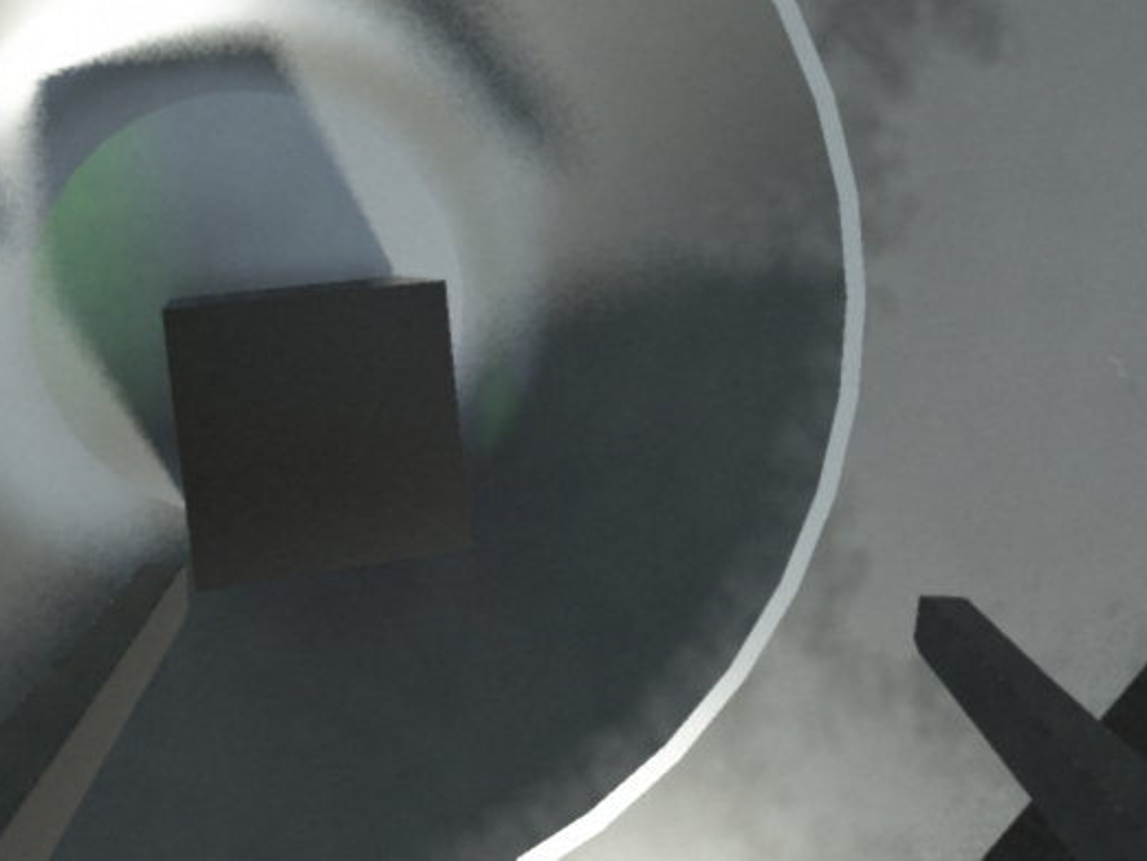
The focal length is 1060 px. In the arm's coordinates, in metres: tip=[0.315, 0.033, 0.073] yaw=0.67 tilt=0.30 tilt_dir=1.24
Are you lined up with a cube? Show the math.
Cube: at (315, 428)
Where the gripper would land: (449, 502)
Offset right in the picture ≈ -0.027 m
Offset up in the picture ≈ 0.019 m
Picture right, in the arm's axes = (cos(yaw), sin(yaw)) = (cos(0.67), sin(0.67)) = (0.784, 0.621)
Picture up, in the arm's axes = (-sin(yaw), cos(yaw)) = (-0.621, 0.784)
Move = offset right * picture right + offset up * picture up = -0.027 * (0.784, 0.621) + 0.019 * (-0.621, 0.784) = (-0.033, -0.002) m
New position = tip + move = (0.315, 0.033) + (-0.033, -0.002) = (0.282, 0.031) m
Length of the move = sqrt((-0.033)^2 + (-0.002)^2) = 0.033 m
Lined up (within 0.02 m)? 0.033 >= 0.02, so no
